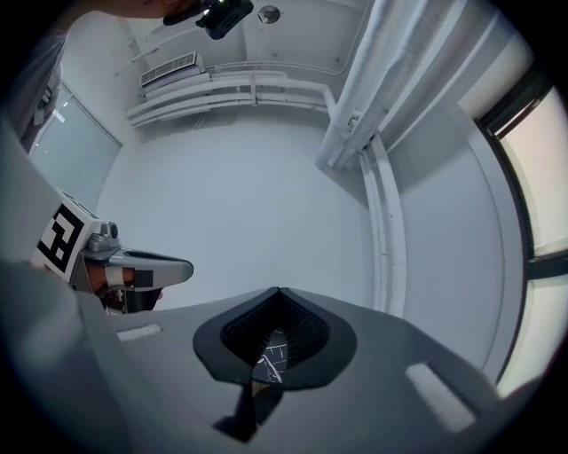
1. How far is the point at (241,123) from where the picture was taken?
54 in
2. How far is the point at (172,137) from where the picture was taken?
51 in
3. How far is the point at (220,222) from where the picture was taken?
44 in
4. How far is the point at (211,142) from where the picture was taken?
51 in
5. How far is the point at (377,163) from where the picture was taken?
32 in
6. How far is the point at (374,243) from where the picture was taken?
33 in
